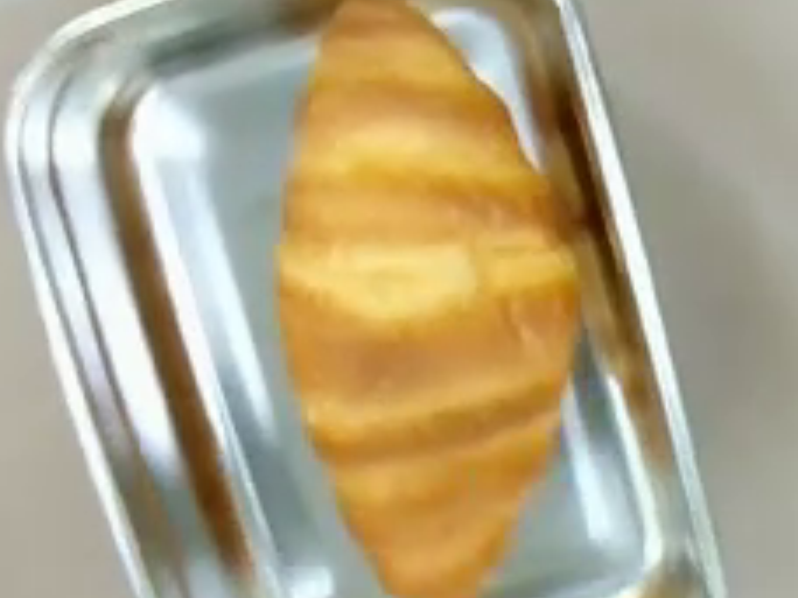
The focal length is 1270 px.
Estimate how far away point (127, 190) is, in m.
0.296
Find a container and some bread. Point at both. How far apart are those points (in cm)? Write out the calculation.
Container: at (85, 316), depth: about 27.6 cm
Bread: at (425, 295), depth: about 26.9 cm
Difference in the image plane: about 7.9 cm
Depth difference = 27.6 - 26.9 = 0.7 cm
Straight-line distance = sqrt(difference in the image plane^2 + depth difference^2) = sqrt(7.9^2 + 0.7^2) = 7.9 cm
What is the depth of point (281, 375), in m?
0.315
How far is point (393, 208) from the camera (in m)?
0.269
